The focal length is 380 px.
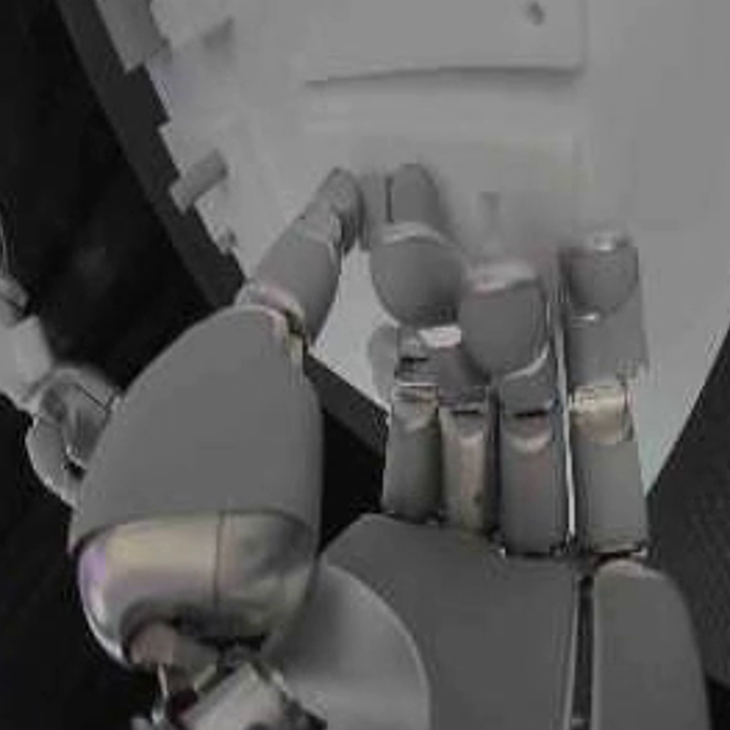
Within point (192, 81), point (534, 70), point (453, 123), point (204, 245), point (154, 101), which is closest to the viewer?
point (534, 70)

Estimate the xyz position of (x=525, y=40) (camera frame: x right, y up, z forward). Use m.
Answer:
(0.038, 0.060, 0.070)

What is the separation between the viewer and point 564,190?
90 millimetres

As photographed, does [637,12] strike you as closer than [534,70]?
Yes

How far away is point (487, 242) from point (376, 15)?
69 mm

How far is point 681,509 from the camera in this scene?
0.469ft

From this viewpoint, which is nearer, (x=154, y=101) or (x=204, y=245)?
(x=154, y=101)

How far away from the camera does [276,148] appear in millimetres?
188

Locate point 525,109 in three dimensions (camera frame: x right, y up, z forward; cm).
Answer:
(4.5, 5.6, 8.8)

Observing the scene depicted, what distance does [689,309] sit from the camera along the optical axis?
0.284 ft

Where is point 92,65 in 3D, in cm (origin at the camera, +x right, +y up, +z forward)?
(-39.3, 32.4, 38.0)

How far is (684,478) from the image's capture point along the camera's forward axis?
131 mm

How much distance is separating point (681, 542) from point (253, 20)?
30.3 cm

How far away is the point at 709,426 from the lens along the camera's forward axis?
4.18 inches

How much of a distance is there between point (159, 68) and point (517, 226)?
0.943 ft

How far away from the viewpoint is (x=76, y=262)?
0.806 m

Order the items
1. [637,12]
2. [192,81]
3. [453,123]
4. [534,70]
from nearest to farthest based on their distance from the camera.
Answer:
[637,12], [534,70], [453,123], [192,81]

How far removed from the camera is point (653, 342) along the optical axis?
104mm

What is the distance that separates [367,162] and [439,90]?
4.0 centimetres

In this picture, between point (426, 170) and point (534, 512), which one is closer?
point (534, 512)

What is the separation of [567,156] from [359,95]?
3.15 inches

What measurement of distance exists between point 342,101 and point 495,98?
0.219 ft

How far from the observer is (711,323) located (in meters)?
0.083
